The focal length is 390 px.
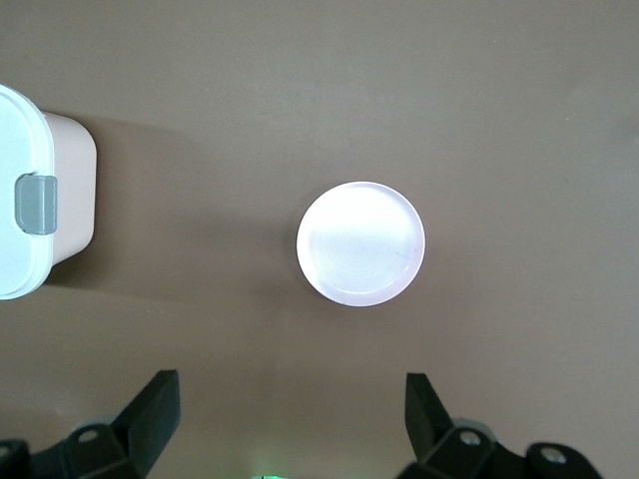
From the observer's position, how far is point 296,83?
0.53 metres

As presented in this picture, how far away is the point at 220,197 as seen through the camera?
56.6 cm

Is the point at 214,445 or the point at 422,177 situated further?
the point at 214,445

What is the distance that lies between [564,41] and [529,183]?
0.19 meters

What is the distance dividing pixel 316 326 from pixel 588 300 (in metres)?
0.43

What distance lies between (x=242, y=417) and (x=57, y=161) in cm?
46.7

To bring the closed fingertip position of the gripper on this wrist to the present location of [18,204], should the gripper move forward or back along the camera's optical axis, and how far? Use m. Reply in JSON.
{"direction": "forward", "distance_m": 0.248}

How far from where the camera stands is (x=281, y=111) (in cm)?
54.1

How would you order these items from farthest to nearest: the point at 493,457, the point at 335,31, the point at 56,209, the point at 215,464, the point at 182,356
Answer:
the point at 215,464, the point at 182,356, the point at 335,31, the point at 56,209, the point at 493,457

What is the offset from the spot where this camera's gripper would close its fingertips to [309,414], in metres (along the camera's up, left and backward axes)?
(-0.227, 0.011, -0.474)

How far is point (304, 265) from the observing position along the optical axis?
0.57 metres

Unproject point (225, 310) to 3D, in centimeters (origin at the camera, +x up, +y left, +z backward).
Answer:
(-10.8, 15.1, -60.2)

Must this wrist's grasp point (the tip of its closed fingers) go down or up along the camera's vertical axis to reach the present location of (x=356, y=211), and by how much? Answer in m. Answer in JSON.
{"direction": "up", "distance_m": 0.104}

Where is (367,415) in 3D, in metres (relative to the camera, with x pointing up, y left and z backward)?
(-0.289, -0.076, -0.637)

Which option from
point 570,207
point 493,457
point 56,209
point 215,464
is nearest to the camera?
point 493,457

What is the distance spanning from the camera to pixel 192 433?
646 mm

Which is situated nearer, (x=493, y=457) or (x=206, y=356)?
(x=493, y=457)

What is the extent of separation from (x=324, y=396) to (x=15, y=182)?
51.0cm

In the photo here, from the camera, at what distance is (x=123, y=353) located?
617mm

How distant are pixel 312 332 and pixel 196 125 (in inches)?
13.95

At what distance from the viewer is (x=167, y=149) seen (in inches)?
21.75

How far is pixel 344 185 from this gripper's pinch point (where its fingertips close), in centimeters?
40.7

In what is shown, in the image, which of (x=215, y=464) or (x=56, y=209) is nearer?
(x=56, y=209)

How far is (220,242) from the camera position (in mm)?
580

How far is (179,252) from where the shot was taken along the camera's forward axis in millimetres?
584

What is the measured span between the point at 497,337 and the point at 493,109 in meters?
0.35

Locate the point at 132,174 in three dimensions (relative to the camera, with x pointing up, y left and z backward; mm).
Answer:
(98, 276, -560)
